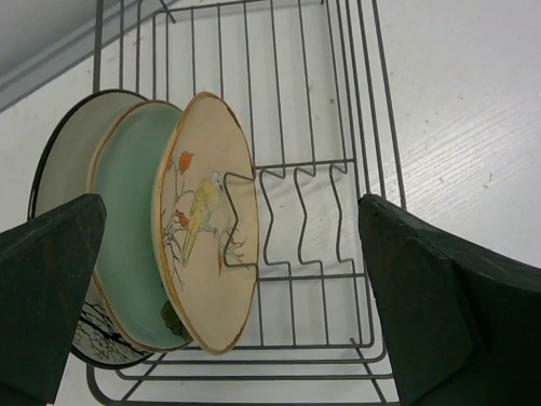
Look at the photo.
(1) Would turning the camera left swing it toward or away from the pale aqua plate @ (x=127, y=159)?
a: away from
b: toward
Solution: b
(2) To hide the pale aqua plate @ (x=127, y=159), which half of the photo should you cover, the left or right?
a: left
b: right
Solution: a
